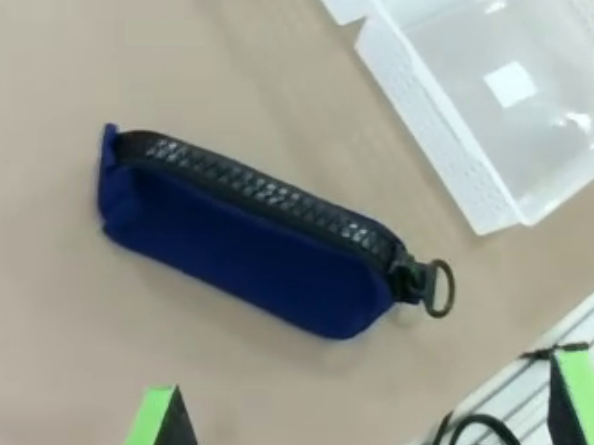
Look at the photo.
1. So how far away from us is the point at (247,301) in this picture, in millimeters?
453 millimeters.
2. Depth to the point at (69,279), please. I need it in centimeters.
43.1 centimeters.
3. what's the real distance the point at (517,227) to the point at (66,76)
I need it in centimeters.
39.1 centimeters.
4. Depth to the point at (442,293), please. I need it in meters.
0.508 meters.
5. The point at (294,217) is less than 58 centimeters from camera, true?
Yes.
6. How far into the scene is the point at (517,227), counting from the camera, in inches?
21.5 inches.
